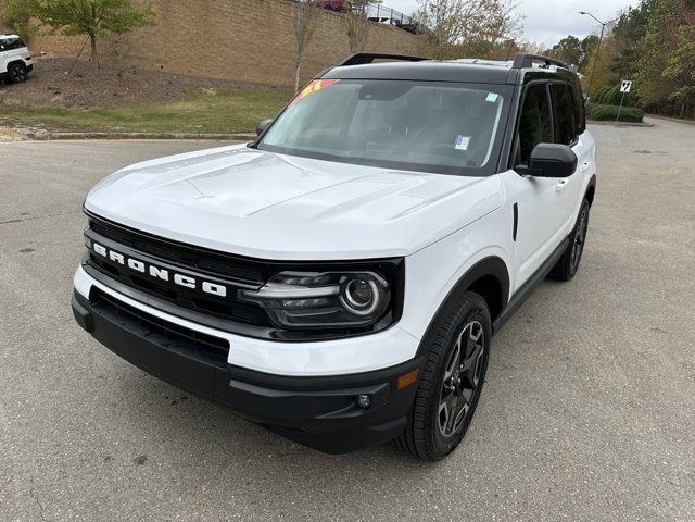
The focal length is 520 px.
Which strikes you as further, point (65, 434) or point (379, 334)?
point (65, 434)

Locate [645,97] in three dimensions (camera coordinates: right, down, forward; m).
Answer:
(25.63, -14.05, 45.09)

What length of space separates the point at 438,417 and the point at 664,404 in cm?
165

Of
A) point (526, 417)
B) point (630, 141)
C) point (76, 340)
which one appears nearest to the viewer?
point (526, 417)

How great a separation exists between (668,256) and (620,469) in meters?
4.31

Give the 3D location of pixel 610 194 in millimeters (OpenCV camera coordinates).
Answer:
(4845, -1229, 9648)

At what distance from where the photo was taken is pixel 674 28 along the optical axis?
4066 cm

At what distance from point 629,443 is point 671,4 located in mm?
53688

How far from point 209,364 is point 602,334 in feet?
10.3

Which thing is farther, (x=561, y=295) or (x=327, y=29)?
(x=327, y=29)

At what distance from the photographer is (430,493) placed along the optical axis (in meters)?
2.32

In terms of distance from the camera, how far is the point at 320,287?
1.87 metres

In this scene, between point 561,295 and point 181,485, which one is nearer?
point 181,485

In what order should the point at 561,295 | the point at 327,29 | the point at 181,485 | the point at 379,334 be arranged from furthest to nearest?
the point at 327,29 > the point at 561,295 > the point at 181,485 > the point at 379,334

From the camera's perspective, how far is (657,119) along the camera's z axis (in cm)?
4394

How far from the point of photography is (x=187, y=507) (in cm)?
220

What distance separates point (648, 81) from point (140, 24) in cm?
4091

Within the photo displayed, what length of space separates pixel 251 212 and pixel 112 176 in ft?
3.58

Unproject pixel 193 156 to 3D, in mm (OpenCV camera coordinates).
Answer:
(-960, -655, 3277)

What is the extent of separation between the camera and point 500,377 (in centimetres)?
328

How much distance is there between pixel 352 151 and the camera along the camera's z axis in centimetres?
310

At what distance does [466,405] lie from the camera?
2.62 m

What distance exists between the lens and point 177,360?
6.69ft
